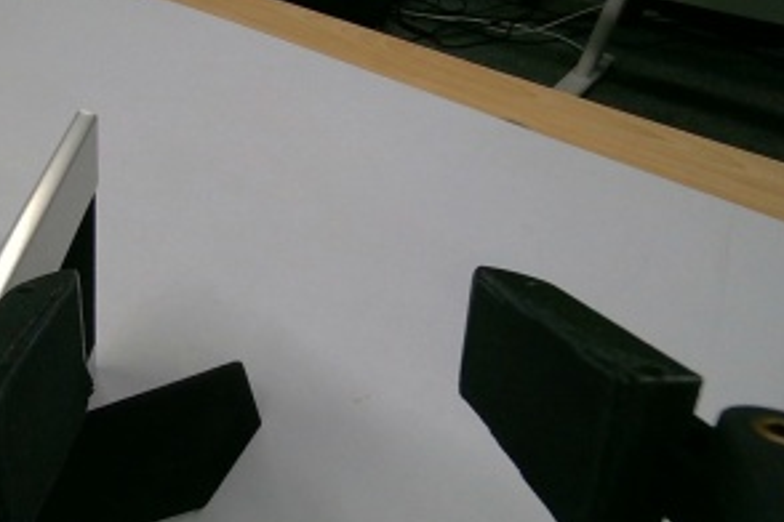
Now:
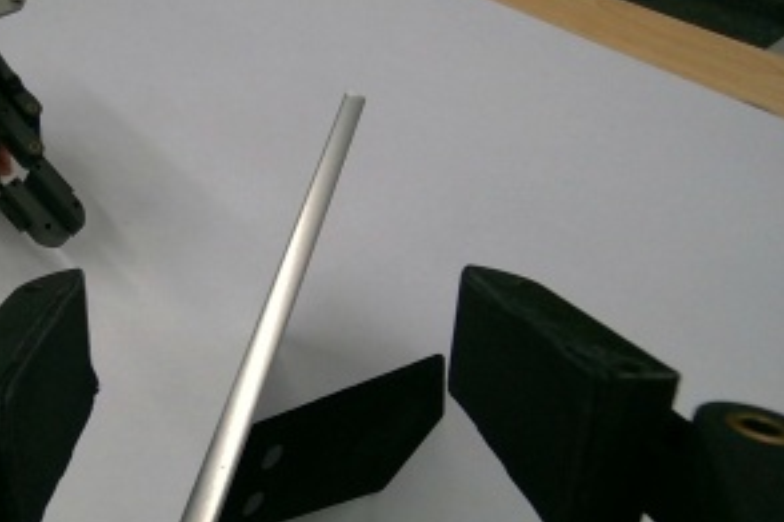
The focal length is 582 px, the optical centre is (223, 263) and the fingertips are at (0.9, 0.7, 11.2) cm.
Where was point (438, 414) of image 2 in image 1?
[255, 423]
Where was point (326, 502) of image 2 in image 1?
out of view
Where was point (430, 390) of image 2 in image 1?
[237, 398]
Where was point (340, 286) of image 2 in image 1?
[163, 311]
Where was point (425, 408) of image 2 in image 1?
[236, 417]
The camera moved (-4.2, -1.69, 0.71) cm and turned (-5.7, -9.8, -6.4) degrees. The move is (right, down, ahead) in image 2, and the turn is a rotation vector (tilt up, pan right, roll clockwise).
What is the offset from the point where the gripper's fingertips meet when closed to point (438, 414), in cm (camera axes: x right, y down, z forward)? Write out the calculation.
Match in image 1: (255, 423)
Lens distortion: small
Without the rotation = (255, 423) rotated by (5.7, 9.8, 6.4) degrees = (340, 373)
Parallax in x = 340 − 438 = -98 px
Pixels from centre = 340 − 223 = 117 px
Depth = (focal length × move right − pixels from centre × move ahead) ÷ parallax = (582 × (-4.2) − 117 × 0.71) ÷ (-98) = (-2444.4 − 83.07) ÷ (-98) = -2527.47 ÷ (-98) = 25.8 cm
Right of the camera = (x − centre x) × depth ÷ focal length = (438 − 223) × 25.8 ÷ 582 = 9.5 cm
Down from the camera = (y − centre y) × depth ÷ focal length = (414 − 263) × 25.8 ÷ 582 = 6.7 cm
Offset = (right, down, depth) − fingertips = (9.5, 6.7, 25.8) − (0.9, 0.7, 11.2) = (8.6, 6.0, 14.6) cm
Would the fingertips close on that exact spot? no
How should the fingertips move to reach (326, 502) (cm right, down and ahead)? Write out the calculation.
Match in image 1: out of view, so can't triangulate
Depth by eye ≈ 22.2 cm
Right of the camera = (x − centre x) × depth ÷ focal length = (326 − 223) × 22.2 ÷ 582 = 3.9 cm
Down from the camera = (y − centre y) × depth ÷ focal length = (502 − 263) × 22.2 ÷ 582 = 9.1 cm
Offset = (right, down, depth) − fingertips = (3.9, 9.1, 22.2) − (0.9, 0.7, 11.2) = (3.0, 8.4, 11.0) cm
Would the fingertips close on that exact spot? no
